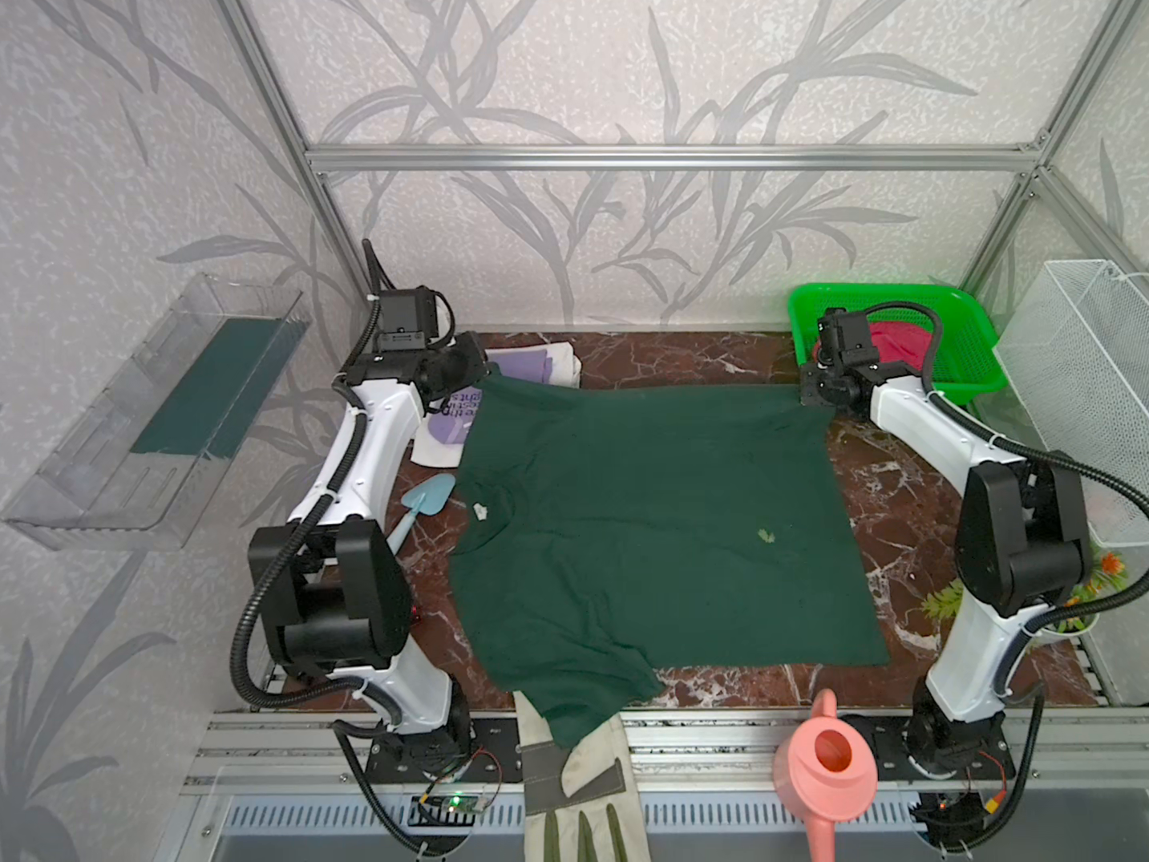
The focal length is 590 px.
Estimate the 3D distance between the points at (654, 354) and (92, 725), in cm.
93.7
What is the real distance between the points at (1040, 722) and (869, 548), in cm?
29.0
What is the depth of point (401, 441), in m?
0.579
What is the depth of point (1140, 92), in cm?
81.4
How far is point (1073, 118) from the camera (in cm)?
91.0
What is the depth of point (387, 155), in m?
0.963
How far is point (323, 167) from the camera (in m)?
0.969
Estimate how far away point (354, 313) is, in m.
1.177
